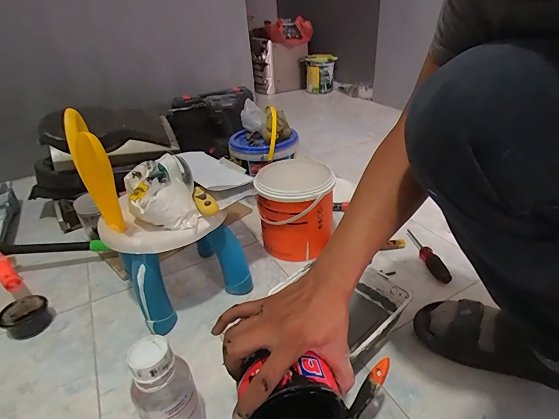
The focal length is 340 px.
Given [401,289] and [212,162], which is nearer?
[401,289]

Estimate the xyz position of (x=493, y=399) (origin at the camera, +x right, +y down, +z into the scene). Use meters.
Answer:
(0.325, 0.289, 0.502)

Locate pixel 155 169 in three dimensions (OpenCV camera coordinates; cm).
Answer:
(-21.3, -6.9, 60.0)

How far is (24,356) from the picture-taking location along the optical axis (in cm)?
63.0

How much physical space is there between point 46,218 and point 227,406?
840 millimetres

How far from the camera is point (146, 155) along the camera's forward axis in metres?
1.028

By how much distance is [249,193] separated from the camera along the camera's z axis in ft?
2.191

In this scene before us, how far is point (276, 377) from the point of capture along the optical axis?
32.3 cm

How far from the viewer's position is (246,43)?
4.697ft

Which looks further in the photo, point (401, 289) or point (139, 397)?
point (401, 289)

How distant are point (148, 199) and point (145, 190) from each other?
28 millimetres

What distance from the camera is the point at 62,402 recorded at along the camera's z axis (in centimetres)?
55.3

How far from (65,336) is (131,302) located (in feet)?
0.408

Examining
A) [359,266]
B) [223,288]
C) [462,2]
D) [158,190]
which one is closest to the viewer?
[462,2]

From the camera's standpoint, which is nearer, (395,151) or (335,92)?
(395,151)

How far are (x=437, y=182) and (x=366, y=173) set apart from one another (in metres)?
0.149

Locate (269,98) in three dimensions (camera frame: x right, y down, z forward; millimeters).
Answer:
(-62, -715, 2195)

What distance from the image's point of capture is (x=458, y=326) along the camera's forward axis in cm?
54.9

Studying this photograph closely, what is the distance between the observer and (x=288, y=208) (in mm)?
720

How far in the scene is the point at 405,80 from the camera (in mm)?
1787

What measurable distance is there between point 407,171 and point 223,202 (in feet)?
1.149

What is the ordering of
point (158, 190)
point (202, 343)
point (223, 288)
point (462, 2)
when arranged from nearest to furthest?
point (462, 2) → point (158, 190) → point (202, 343) → point (223, 288)

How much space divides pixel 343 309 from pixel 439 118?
218 mm
